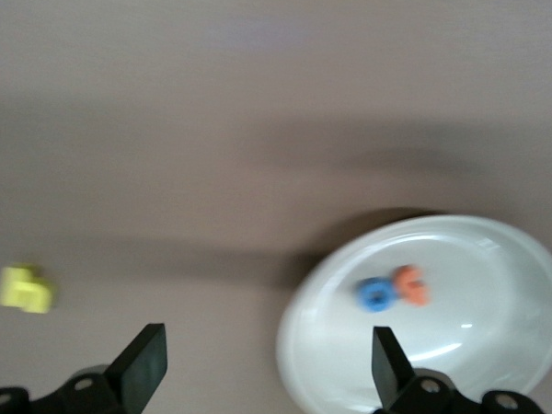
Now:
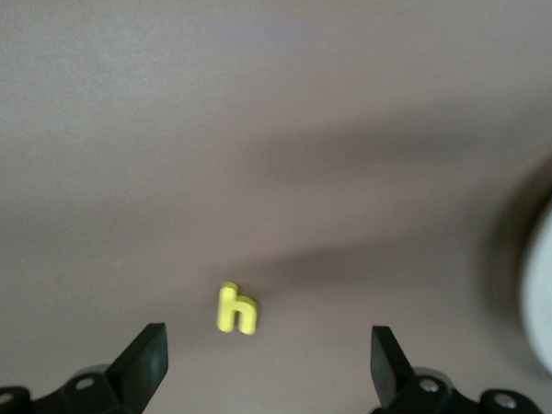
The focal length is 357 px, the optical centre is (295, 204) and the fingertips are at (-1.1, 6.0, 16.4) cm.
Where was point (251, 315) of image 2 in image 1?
[43, 297]
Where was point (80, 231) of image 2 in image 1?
out of view
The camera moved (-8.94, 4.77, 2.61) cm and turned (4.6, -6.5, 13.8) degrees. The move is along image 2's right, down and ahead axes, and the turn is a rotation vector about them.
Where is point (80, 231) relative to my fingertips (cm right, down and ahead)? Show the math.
Match in image 1: out of view, so can't triangulate
Depth by eye ≈ 22.3 cm
Right of the camera ≈ -13.6 cm
Down from the camera ≈ 1.7 cm
From the fingertips = (right, down, depth) - fingertips = (-13.6, 1.7, 22.3) - (-1.1, 6.0, 16.4) = (-12.5, -4.3, 5.9) cm
Would closing now pinch that exact spot? no
